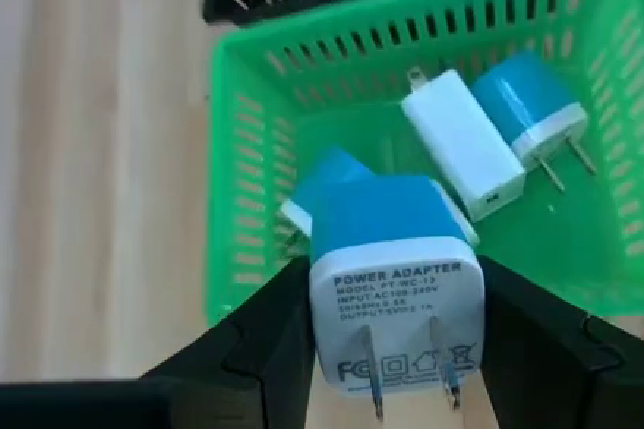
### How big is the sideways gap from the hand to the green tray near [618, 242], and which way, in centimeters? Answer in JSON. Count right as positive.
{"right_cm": 8.3}

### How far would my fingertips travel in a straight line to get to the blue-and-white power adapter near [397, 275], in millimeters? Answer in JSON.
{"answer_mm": 25}

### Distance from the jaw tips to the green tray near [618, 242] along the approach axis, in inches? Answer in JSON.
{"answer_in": 2.3}

